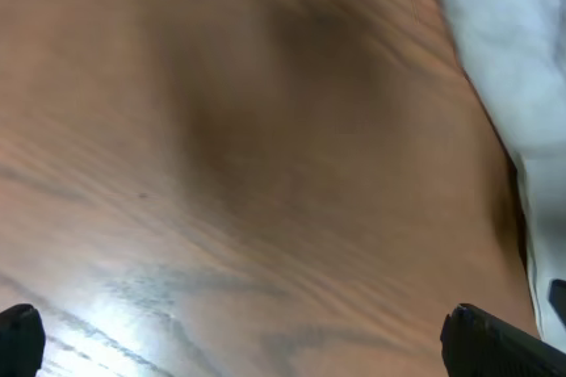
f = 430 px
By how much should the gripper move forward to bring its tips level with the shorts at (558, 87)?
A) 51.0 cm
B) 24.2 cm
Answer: B) 24.2 cm
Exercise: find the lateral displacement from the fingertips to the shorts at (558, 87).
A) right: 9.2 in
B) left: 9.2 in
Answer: A) right: 9.2 in
